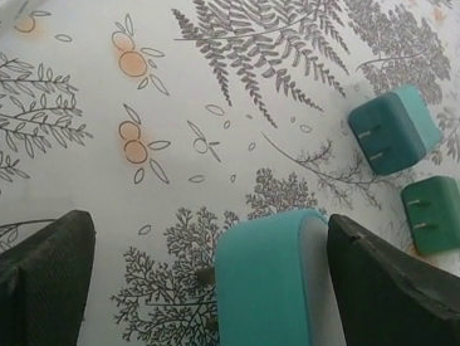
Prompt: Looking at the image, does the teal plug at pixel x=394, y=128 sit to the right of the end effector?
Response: yes

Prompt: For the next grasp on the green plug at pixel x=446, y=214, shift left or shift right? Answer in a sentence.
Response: The lateral correction needed for the green plug at pixel x=446, y=214 is to the right.

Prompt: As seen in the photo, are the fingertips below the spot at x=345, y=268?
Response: No.

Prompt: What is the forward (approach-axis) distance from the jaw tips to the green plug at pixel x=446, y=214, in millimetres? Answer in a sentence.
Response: Along the gripper's pointing direction, the green plug at pixel x=446, y=214 lies ahead of the fingertips by 68 mm.

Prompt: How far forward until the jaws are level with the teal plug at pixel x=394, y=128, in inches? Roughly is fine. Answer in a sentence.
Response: The gripper's remaining advance to be level with the teal plug at pixel x=394, y=128 is 4 in.

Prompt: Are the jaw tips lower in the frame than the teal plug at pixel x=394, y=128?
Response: Yes.

